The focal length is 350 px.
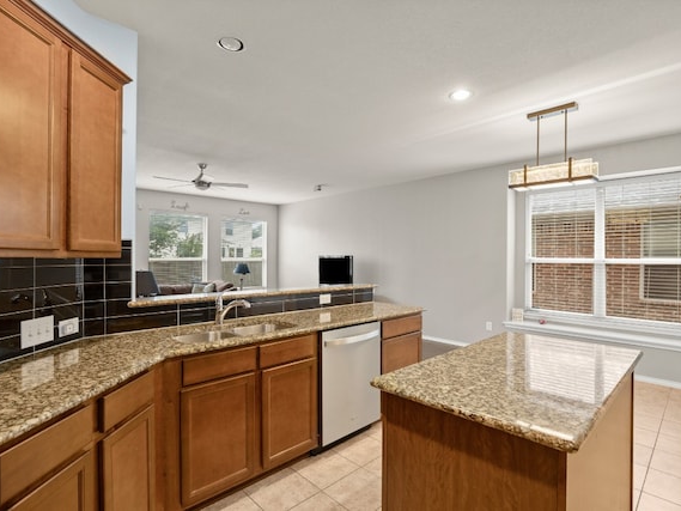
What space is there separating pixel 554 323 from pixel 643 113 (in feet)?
8.71

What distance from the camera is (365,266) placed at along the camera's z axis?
6.88 meters

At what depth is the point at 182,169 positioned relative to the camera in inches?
216

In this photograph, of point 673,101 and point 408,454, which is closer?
point 408,454

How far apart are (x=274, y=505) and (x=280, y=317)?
48.3 inches

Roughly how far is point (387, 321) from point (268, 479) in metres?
1.39

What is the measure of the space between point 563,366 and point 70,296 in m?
2.52

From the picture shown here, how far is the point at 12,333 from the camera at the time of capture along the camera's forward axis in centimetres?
163

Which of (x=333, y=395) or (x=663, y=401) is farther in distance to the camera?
(x=663, y=401)

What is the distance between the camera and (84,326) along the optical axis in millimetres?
2055

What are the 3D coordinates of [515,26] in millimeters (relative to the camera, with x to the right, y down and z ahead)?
(984, -1286, 1969)

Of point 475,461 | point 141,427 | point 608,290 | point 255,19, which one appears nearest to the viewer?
point 475,461

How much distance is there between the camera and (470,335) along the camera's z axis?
5.23m

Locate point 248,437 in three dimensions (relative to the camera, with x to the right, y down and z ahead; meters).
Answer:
(-0.54, 1.06, 2.08)

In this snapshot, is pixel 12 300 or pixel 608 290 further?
pixel 608 290

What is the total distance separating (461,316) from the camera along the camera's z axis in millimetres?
5350

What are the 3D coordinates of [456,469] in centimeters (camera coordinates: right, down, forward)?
(39, 72, 118)

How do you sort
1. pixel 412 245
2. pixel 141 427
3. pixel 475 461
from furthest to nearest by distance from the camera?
pixel 412 245 > pixel 141 427 > pixel 475 461

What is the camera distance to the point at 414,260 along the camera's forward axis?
6031 millimetres

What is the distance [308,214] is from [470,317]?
14.7 ft

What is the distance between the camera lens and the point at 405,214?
621 centimetres

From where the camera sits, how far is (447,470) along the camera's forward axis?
1.20 m

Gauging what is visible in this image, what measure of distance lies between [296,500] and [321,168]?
427 centimetres
